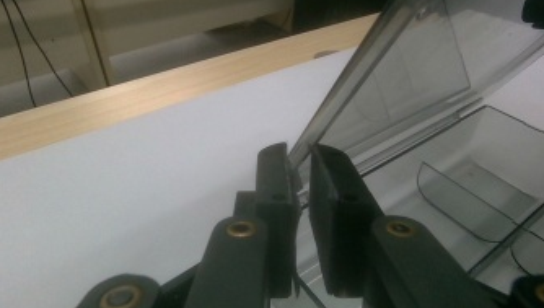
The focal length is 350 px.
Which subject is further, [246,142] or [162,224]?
[246,142]

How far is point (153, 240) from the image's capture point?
7.79 inches

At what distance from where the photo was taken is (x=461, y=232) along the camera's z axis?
20.7 centimetres

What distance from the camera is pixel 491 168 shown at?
0.249m

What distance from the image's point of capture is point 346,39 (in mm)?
478

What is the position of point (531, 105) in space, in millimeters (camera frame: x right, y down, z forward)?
(232, -44, 318)

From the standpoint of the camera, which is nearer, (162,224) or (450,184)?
(162,224)

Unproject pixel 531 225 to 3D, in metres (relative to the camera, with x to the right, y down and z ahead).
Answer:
(0.147, 0.041, 0.203)

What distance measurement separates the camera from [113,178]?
0.234 meters

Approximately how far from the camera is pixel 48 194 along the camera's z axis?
221mm

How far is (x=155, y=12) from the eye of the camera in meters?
1.327

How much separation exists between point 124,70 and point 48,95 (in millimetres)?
303

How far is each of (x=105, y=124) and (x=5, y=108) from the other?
1.280m

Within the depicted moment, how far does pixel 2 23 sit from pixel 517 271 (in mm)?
1322

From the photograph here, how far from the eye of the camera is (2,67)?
1075 mm

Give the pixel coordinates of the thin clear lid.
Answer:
(408, 61)

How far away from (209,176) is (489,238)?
0.568 feet

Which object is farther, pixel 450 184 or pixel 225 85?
pixel 225 85
